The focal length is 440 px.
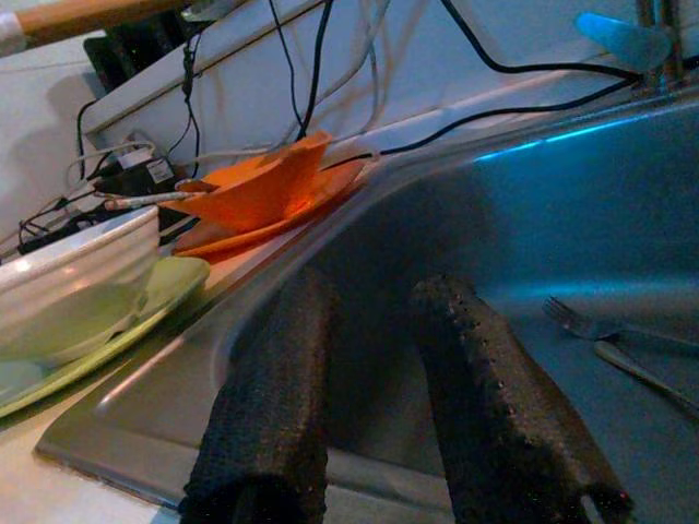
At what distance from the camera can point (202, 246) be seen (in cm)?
41.4

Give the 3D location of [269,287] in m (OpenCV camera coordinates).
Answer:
(-0.055, 0.021, 0.299)

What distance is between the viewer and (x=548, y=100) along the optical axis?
42.1 cm

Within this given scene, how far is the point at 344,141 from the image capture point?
56.8 cm

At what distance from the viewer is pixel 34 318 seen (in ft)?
0.751

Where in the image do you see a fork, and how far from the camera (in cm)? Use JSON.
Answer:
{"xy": [584, 321], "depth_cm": 38.8}

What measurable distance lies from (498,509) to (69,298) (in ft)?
0.818

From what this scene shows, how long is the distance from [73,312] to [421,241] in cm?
28.3

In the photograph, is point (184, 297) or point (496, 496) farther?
point (184, 297)

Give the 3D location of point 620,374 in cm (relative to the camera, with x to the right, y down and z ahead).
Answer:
(20.6, 9.0, 33.0)

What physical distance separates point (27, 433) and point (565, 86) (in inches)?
18.92

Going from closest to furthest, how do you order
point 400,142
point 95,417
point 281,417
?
point 281,417 < point 95,417 < point 400,142

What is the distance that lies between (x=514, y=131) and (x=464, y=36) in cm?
12.0

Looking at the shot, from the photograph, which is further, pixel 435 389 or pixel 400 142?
pixel 400 142

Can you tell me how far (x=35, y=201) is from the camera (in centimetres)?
76.6

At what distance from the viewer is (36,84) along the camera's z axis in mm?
782

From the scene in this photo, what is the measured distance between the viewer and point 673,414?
28.7 centimetres

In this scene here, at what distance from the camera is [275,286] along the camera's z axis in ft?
0.987
